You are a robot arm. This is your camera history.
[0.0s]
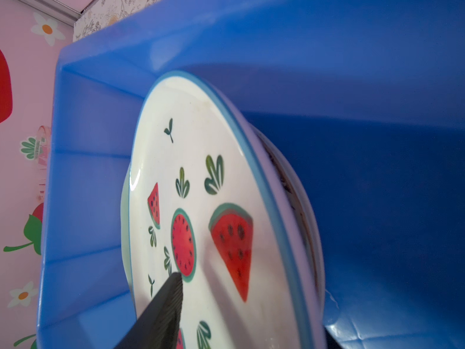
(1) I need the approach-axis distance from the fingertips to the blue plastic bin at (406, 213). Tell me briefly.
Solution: 1.5 cm.
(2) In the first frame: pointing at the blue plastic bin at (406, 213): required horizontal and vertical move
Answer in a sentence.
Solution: You'd go 8.8 cm to the right and 2.7 cm up.
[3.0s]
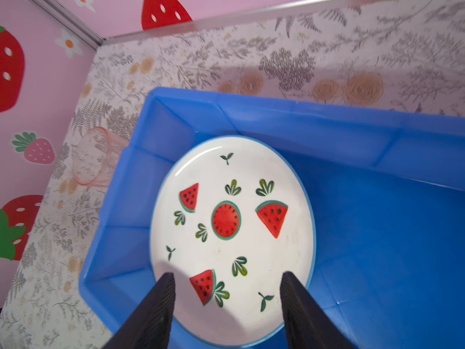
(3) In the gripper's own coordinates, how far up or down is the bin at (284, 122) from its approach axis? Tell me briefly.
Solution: Target offset 4.3 cm up.
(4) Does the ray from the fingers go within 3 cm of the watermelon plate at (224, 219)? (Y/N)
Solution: N.
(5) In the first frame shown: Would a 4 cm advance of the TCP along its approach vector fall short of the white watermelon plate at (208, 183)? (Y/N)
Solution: N.
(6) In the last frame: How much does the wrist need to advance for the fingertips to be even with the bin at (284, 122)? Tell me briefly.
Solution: Roughly 12.1 cm ahead of the tips.
